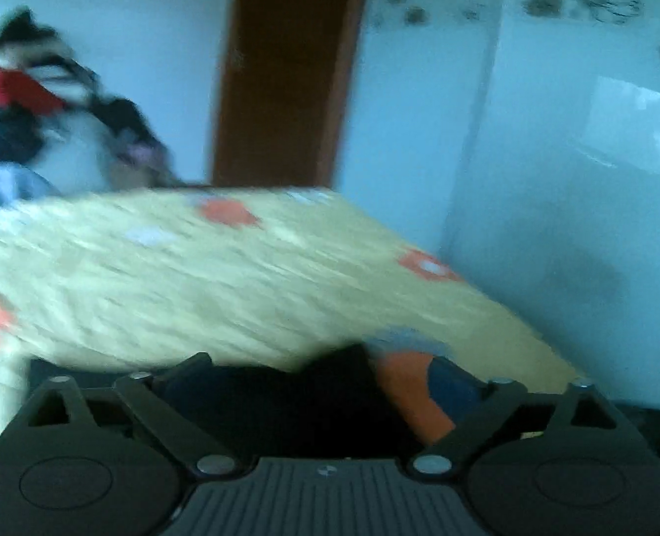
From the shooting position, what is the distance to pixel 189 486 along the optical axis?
0.05 meters

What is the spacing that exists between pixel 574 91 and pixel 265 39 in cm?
209.1

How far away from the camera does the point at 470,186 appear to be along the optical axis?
86.7cm

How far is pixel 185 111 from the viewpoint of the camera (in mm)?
2112

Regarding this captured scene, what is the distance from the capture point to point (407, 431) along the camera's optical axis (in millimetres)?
251

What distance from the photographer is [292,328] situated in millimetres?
350

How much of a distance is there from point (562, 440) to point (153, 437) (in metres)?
0.09

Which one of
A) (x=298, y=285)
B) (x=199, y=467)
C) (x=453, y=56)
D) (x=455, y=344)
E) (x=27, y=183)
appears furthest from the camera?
(x=453, y=56)

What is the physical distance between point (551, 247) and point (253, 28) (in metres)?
2.22

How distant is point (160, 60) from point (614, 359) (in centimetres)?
256.6

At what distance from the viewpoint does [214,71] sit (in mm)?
2075

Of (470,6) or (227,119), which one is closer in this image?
(470,6)

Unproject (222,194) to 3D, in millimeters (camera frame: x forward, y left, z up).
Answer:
(672, 204, 140)

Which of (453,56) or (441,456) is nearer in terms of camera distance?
(441,456)

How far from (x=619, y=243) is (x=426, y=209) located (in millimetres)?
582

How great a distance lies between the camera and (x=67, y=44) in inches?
59.53

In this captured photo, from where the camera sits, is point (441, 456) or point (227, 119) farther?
point (227, 119)

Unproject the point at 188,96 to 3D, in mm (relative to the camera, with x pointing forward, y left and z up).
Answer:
(2076, 910, 1114)

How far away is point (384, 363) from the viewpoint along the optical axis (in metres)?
0.32

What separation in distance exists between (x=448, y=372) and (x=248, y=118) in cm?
245.5

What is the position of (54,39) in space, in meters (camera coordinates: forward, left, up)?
(1.398, 1.634, 1.370)

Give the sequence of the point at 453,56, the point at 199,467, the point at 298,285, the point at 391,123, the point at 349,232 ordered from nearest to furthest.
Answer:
1. the point at 199,467
2. the point at 298,285
3. the point at 349,232
4. the point at 453,56
5. the point at 391,123

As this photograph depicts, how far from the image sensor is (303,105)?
2.40m
